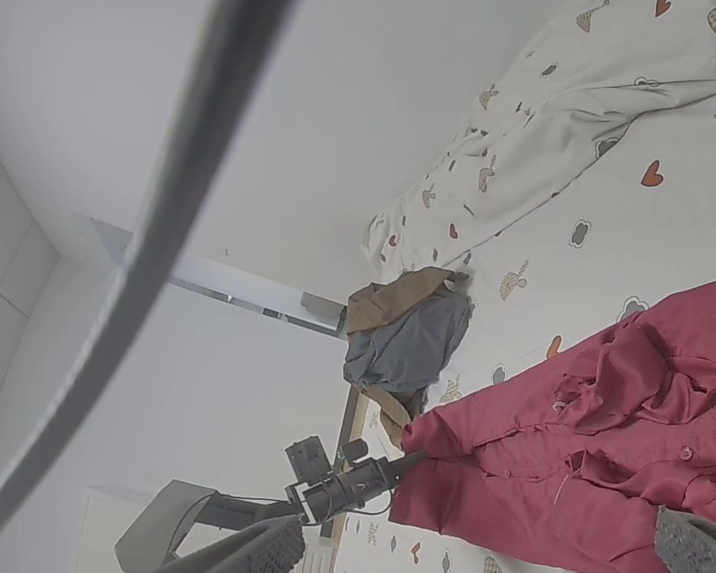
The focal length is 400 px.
Q: How far does the camera sit from the spot at (x=282, y=202)?
a) 339.2 cm
b) 195.0 cm
A: b) 195.0 cm
Q: the spot at (x=236, y=455) further from lens than the spot at (x=693, y=199)
a) No
b) Yes
A: b) Yes
Q: Need the camera-distance difference: the spot at (x=617, y=89) minus the spot at (x=622, y=394).
a) 23.5 cm
b) 13.5 cm
c) 4.5 cm
d) 7.8 cm
A: b) 13.5 cm
Q: Does the spot at (x=615, y=254) appear closer to the camera than the spot at (x=473, y=211) in this picture?
a) Yes
b) No
A: a) Yes
